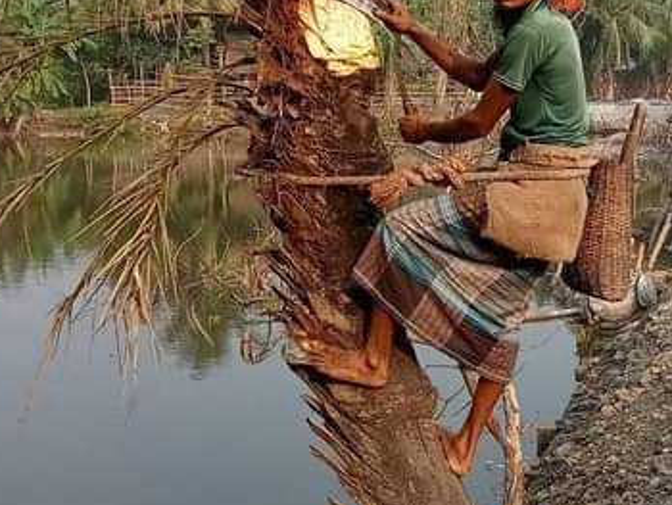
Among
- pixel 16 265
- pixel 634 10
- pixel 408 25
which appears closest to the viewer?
pixel 408 25

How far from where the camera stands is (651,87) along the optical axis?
122 ft

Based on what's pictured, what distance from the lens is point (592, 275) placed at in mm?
3558

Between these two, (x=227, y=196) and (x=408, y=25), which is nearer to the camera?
(x=408, y=25)

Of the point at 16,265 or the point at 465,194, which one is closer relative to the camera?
the point at 465,194

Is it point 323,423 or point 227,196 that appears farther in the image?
point 227,196

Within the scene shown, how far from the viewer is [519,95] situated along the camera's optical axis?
3.17m

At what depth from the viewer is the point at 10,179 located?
4.36 metres

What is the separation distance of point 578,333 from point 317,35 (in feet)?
40.2

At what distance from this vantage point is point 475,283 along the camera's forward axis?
3.30 metres

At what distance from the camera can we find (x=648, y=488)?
7.51 meters

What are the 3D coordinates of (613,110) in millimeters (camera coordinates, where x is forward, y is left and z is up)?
(31837, -7902, 4048)

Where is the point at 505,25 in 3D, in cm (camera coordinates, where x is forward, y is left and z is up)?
(323, -49, 65)

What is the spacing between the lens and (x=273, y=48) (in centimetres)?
322

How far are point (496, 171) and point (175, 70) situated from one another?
1078 millimetres

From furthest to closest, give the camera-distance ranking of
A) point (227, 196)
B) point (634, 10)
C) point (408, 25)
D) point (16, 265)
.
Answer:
point (634, 10) → point (16, 265) → point (227, 196) → point (408, 25)

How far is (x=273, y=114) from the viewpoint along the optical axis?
3263 mm

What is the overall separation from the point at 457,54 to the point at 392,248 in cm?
65

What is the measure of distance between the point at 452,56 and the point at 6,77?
4.48 feet

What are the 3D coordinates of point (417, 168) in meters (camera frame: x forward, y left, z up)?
(3.23, -0.23, 0.24)

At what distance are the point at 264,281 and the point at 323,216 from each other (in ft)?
1.07

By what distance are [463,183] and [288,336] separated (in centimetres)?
68

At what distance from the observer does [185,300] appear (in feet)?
14.2
